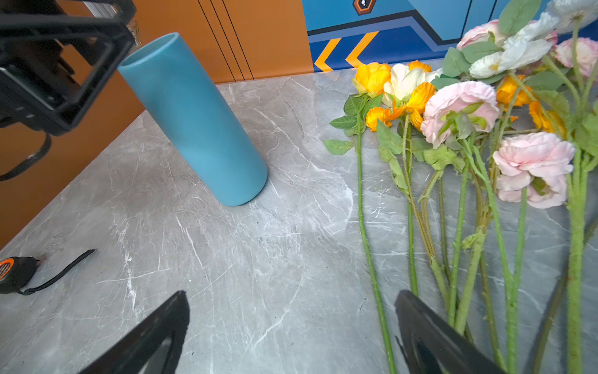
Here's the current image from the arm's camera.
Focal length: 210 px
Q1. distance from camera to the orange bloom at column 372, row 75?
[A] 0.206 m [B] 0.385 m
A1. B

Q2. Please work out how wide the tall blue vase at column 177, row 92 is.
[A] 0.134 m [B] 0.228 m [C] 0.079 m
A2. C

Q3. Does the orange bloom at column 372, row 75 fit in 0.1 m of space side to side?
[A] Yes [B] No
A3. A

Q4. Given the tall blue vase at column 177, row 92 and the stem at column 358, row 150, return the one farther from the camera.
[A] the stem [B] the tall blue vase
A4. A

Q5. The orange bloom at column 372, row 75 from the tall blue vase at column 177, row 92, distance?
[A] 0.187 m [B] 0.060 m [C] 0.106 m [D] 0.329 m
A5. D

